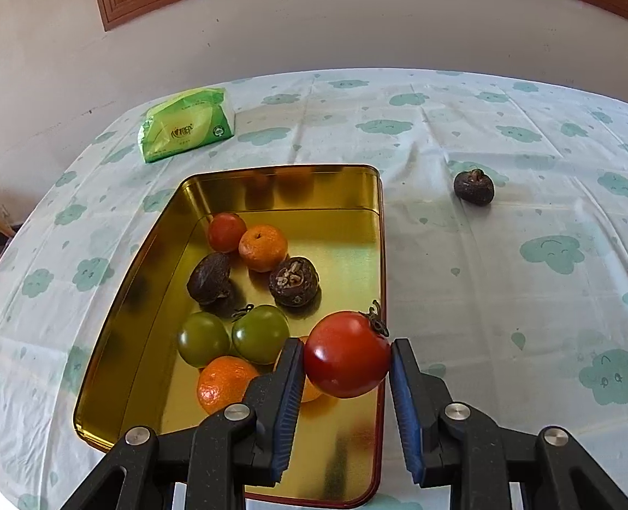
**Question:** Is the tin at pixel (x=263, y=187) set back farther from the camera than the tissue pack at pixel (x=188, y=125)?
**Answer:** nope

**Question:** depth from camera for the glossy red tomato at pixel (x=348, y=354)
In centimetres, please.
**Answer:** 11 centimeters or so.

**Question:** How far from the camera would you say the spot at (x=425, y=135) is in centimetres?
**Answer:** 37 centimeters from the camera.

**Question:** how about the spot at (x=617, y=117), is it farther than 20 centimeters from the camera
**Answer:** yep

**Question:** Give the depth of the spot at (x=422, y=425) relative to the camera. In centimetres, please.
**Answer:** 7 centimeters from the camera.

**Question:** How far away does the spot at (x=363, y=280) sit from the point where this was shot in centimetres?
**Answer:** Approximately 25 centimeters.

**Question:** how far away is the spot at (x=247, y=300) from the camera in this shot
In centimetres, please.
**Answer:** Close to 25 centimeters.

